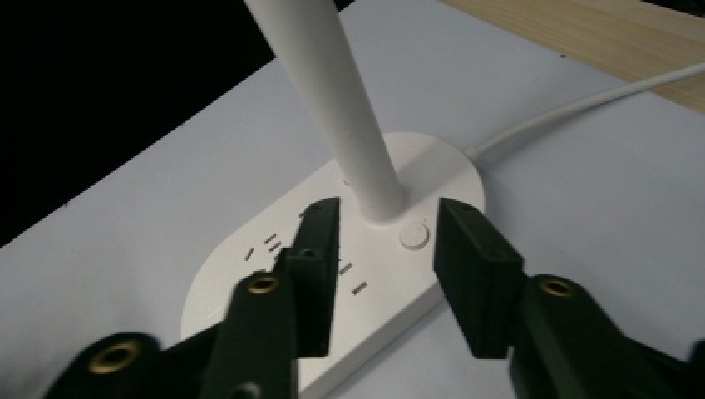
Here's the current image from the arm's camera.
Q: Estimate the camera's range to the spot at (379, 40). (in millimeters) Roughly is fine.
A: 315 millimeters
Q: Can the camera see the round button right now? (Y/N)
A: Y
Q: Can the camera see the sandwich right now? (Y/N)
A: N
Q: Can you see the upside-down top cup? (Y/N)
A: N
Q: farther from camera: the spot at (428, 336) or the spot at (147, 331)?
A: the spot at (147, 331)
